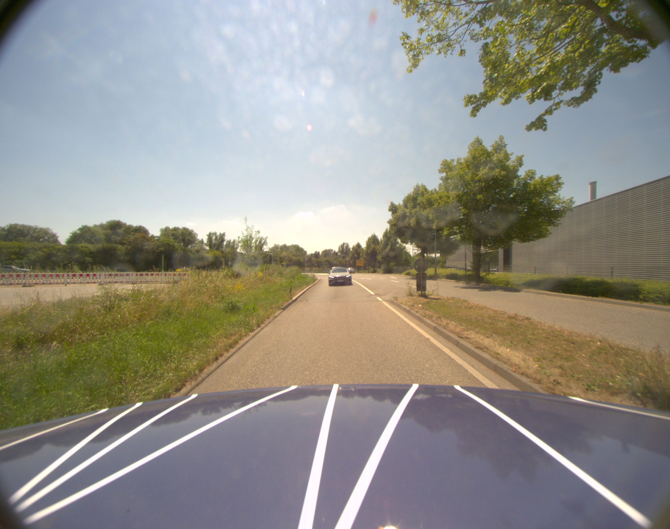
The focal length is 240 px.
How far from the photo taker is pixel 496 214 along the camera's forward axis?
14.1 m

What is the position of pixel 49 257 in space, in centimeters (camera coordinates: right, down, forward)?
(-6242, -218, 5125)

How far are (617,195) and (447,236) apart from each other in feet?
50.3

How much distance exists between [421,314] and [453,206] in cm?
1022

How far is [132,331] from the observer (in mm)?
4741

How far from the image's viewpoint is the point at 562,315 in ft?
22.8

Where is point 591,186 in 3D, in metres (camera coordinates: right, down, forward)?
(64.20, -20.43, 59.30)

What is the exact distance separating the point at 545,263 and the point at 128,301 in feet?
134

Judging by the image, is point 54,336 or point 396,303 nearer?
point 54,336

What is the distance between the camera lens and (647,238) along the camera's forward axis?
58.2 ft

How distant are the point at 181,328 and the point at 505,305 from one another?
34.3 ft

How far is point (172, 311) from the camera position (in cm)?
592

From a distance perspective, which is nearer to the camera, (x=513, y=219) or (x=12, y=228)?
(x=513, y=219)

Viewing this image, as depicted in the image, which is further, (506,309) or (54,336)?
(506,309)

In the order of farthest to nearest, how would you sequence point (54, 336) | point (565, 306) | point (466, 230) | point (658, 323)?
point (466, 230)
point (565, 306)
point (658, 323)
point (54, 336)

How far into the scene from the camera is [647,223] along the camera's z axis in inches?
696

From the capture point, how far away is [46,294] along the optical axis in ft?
46.7

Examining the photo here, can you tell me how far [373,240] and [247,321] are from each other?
179ft

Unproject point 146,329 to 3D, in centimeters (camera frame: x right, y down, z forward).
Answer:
(-402, 131, 499)

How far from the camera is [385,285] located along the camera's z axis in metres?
17.8

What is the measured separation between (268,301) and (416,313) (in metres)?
5.85

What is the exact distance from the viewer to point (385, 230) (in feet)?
144

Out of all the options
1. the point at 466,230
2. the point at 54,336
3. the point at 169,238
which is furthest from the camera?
the point at 169,238
